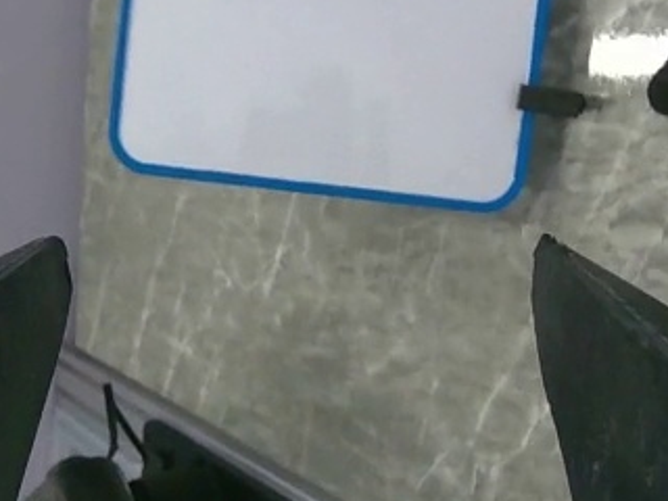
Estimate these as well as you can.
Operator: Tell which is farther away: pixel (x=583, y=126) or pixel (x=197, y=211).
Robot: pixel (x=197, y=211)
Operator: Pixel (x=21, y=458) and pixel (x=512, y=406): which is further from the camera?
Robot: pixel (x=512, y=406)
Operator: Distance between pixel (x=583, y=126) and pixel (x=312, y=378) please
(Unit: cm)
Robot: approximately 26.9 centimetres
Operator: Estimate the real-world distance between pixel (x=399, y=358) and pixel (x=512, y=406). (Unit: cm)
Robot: approximately 8.4 centimetres
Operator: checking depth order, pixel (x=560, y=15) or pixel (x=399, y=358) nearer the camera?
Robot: pixel (x=560, y=15)
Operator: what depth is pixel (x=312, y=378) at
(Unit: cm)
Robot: approximately 58.6 centimetres
